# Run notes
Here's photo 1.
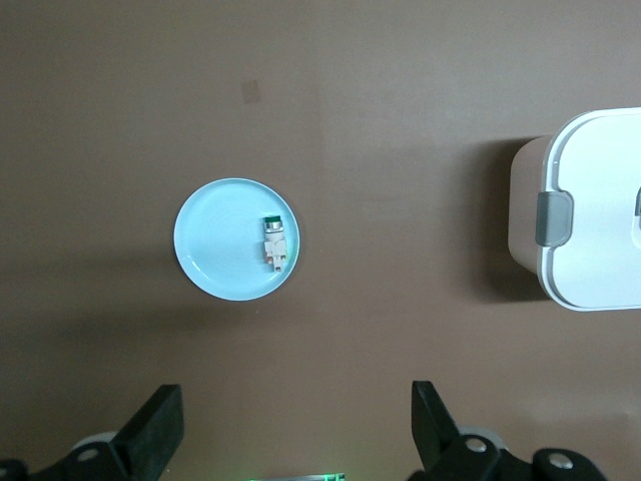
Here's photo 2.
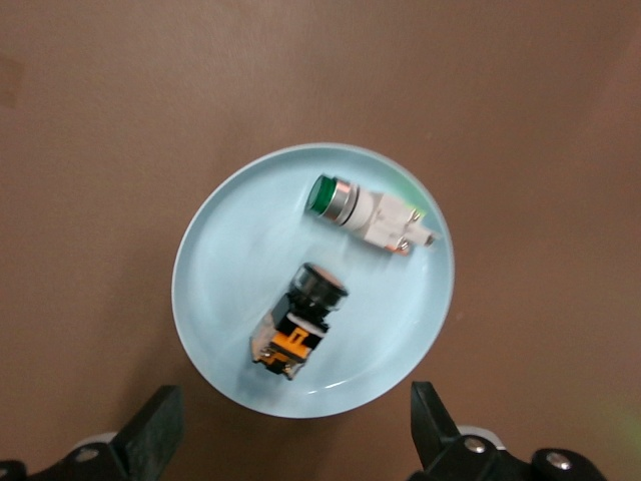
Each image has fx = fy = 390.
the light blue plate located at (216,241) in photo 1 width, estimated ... 0.188 meters
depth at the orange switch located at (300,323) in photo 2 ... 0.231 meters
